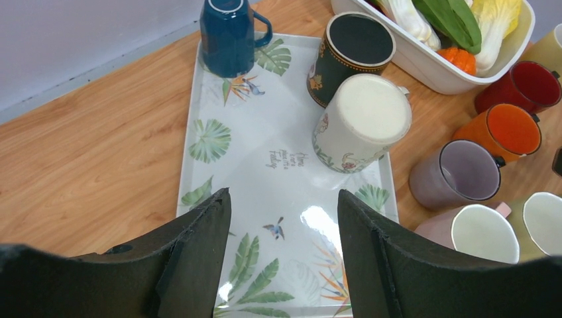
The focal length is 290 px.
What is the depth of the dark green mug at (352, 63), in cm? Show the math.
Real size: about 9.1 cm
Edge pixels: (318, 50), (379, 74)
Size in pixels = sqrt((379 - 318)^2 + (74 - 50)^2) = 66 px
Distance = focal length * real size / size in pixels = 290 * 9.1 / 66 = 40.0 cm
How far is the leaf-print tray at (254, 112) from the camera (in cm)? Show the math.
Real size: about 30.9 cm
Edge pixels: (180, 176), (391, 174)
Size in pixels = sqrt((391 - 180)^2 + (176 - 174)^2) = 211 px
Distance = focal length * real size / size in pixels = 290 * 30.9 / 211 = 42.5 cm
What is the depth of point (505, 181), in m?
0.484
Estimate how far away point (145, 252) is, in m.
0.070
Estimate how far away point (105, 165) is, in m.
0.397
